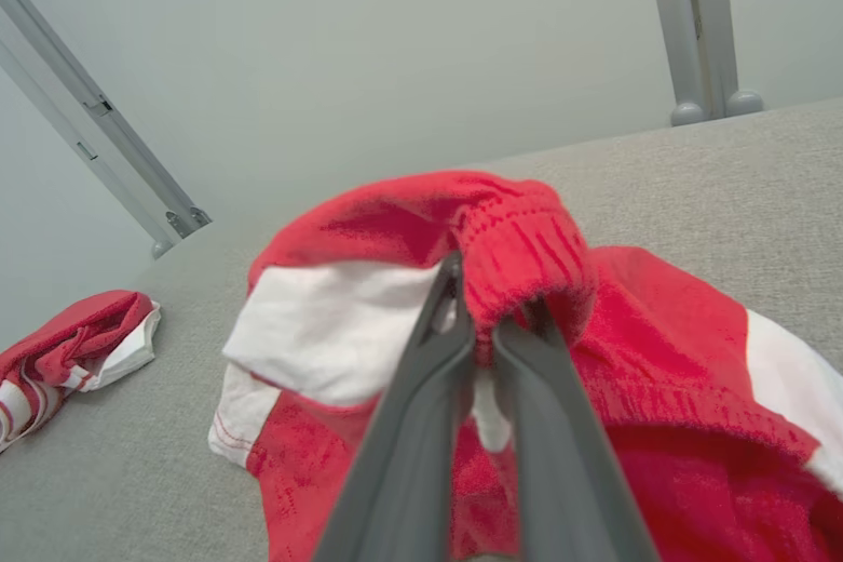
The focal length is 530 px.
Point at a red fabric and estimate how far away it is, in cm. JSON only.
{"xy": [80, 337], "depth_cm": 39.8}
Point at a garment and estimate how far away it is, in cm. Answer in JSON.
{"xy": [315, 339], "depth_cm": 11.7}
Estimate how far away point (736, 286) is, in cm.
25.4
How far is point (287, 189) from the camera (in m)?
0.992
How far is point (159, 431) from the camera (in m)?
0.343
